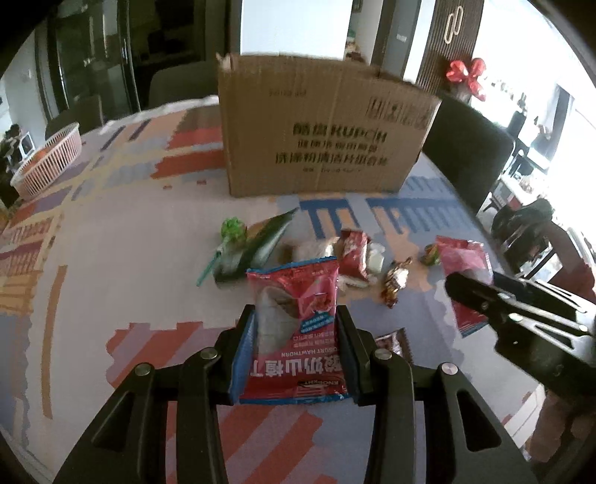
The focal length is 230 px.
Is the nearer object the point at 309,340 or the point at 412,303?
the point at 309,340

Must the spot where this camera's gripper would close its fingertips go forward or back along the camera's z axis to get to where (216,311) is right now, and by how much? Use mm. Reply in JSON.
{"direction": "forward", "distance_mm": 48}

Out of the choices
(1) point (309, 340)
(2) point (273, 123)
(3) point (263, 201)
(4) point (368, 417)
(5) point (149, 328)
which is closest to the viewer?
(1) point (309, 340)

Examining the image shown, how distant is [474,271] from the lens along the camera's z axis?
0.417ft

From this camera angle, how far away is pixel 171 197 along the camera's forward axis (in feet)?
0.82

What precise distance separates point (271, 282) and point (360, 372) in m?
0.07

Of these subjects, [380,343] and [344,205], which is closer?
[380,343]

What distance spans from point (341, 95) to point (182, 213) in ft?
0.68

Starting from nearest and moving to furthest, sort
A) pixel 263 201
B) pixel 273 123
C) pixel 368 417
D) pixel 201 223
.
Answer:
pixel 368 417
pixel 273 123
pixel 201 223
pixel 263 201

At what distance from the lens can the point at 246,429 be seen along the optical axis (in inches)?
4.96

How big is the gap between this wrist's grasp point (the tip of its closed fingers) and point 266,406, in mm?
79

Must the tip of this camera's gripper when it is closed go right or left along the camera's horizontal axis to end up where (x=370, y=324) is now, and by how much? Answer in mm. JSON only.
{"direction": "right", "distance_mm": 65}

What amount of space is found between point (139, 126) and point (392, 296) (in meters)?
0.62

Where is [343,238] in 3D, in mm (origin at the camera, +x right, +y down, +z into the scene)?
(47, -14, 221)

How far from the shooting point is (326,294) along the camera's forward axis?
113 mm

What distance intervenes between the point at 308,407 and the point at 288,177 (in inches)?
8.75

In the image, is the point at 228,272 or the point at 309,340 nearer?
the point at 309,340

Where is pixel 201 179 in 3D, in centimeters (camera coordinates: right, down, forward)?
(-12.5, -9.8, 27.5)

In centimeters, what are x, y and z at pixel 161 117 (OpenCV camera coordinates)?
(-33.7, -34.3, 42.8)

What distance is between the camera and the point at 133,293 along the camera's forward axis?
0.18 metres

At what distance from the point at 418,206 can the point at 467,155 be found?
19.53 inches

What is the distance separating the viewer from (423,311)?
0.629ft

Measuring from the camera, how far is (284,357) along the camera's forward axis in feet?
0.32

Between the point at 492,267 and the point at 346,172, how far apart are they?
0.808 feet

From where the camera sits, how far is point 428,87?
1.65 meters

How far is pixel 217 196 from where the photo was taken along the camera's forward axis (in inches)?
10.14

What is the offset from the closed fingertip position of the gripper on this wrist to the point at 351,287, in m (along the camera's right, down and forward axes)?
(0.052, -0.004, 0.072)
